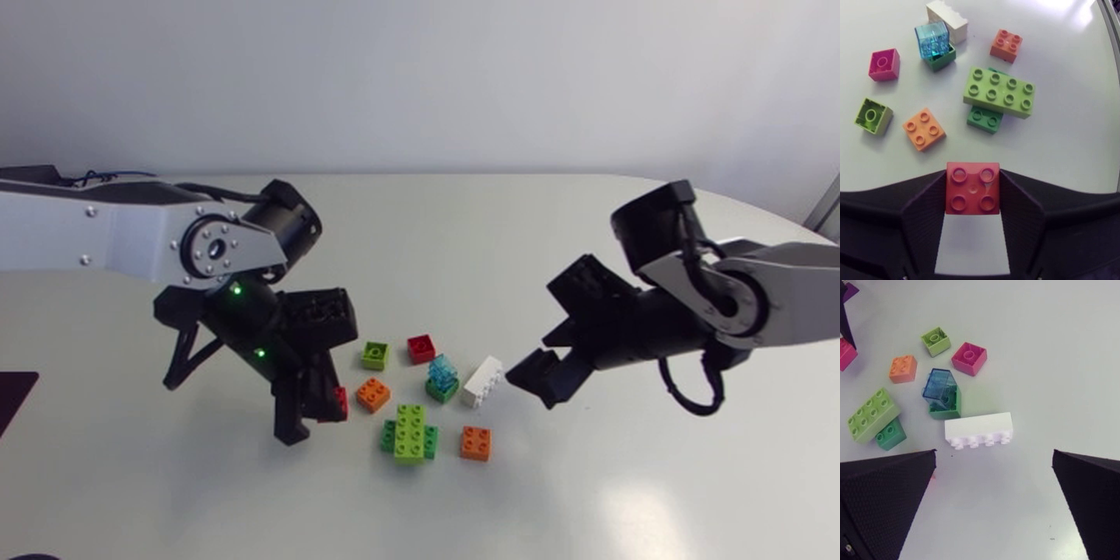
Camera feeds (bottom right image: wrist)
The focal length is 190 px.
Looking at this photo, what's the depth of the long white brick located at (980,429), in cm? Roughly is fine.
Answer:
18 cm
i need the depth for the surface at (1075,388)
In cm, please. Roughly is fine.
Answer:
21 cm
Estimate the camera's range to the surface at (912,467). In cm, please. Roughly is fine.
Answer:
9 cm
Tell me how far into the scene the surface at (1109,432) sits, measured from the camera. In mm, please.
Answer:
186 mm
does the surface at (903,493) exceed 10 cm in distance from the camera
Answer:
No
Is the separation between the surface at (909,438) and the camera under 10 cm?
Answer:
No
